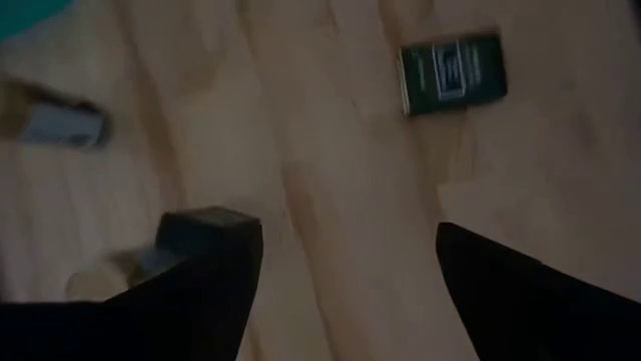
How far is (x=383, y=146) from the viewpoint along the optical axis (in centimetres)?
31.2

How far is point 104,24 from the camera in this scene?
0.372m

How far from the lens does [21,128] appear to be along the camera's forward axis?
0.280 m

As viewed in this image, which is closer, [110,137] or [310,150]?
[310,150]

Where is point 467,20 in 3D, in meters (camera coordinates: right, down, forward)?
(0.134, -0.151, 0.299)

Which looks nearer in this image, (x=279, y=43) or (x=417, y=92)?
(x=417, y=92)

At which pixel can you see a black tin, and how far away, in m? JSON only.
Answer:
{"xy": [453, 74], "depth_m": 0.270}

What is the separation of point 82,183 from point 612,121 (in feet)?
1.780

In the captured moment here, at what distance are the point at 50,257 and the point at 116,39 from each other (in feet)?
0.880

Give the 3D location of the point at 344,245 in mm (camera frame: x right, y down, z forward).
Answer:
(21, 60, 318)

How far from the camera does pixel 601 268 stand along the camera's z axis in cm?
27.7

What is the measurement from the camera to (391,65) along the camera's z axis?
31.2 centimetres

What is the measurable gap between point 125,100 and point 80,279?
21.0cm

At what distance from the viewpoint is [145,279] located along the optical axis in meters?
0.255

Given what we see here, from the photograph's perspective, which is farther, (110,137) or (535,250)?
(110,137)

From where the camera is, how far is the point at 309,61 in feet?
1.071

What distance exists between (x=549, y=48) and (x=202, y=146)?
13.64 inches

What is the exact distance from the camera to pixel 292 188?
32.8cm
